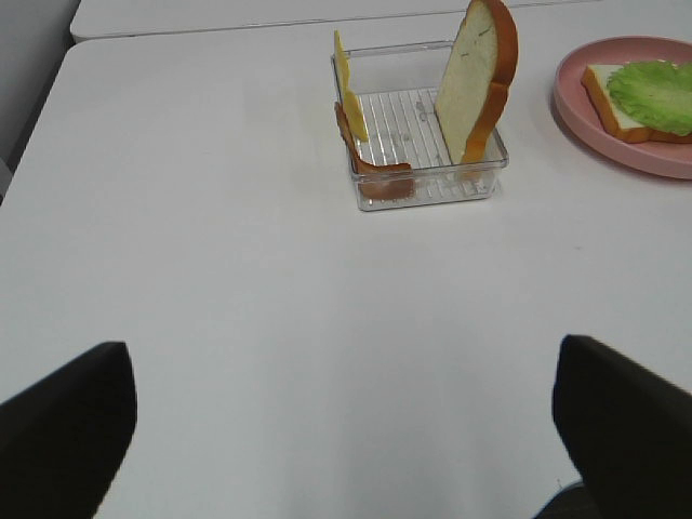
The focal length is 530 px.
The lateral move that lines the hand up with the bread slice seen at column 481, row 65 is one hundred twenty millimetres to the right.
To point right at the bread slice seen at column 481, row 65, the image-frame shift for the gripper is up.
